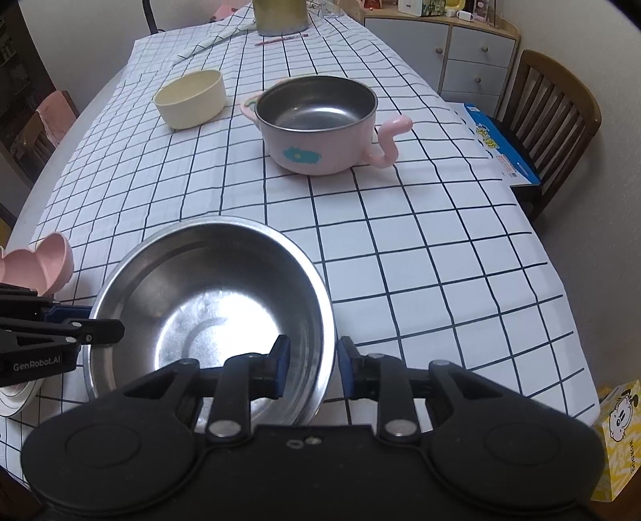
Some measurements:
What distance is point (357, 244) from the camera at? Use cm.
It's about 26 centimeters away.
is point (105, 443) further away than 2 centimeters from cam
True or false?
true
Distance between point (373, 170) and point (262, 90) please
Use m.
approx 0.27 meters
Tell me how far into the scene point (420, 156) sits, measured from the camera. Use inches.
Close to 12 inches.
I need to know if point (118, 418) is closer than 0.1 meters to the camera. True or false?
true
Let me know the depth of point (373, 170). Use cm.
Close to 31 centimeters.
